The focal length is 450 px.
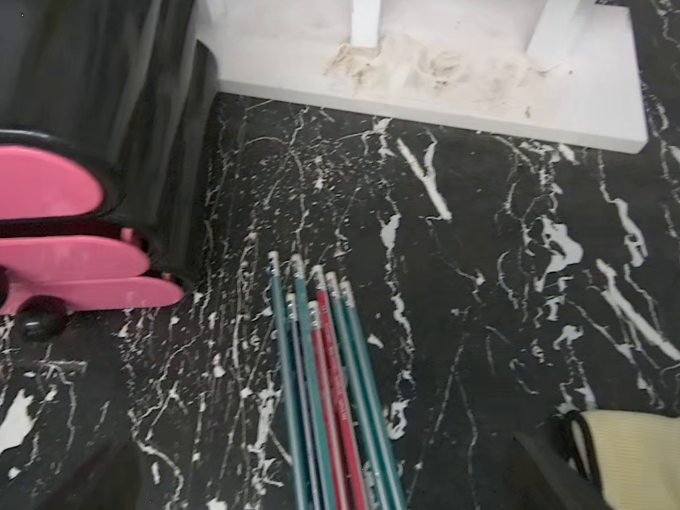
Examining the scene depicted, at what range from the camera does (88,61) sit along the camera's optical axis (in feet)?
0.634

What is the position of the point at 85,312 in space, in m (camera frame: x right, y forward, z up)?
(-0.187, 0.328, -0.038)

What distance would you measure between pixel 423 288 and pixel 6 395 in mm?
296

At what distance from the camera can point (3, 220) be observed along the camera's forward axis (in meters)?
0.215

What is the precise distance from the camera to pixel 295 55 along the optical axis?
15.69 inches

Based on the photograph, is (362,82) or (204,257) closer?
(204,257)

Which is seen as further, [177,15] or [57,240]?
[177,15]

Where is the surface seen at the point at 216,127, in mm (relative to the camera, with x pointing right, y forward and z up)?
(-111, 389, 107)

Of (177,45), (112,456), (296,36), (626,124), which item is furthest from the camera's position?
(296,36)

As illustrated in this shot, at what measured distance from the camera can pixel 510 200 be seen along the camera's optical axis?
35.7cm

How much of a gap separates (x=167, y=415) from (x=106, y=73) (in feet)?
0.668

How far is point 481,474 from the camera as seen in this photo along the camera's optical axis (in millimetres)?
288

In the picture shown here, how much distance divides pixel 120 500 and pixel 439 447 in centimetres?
24.0

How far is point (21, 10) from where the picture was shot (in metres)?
0.189

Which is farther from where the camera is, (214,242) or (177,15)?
(214,242)

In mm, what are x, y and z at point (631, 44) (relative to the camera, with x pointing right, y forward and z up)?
(260, 395, 177)

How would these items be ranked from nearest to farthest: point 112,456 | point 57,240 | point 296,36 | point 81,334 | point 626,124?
point 112,456, point 57,240, point 81,334, point 626,124, point 296,36

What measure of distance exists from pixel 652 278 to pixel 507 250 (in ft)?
0.326

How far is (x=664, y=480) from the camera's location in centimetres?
27.3

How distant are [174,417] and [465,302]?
209 mm

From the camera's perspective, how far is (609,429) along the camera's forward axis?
281 mm

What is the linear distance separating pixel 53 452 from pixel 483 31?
45.7 cm

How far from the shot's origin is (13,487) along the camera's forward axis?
288 mm
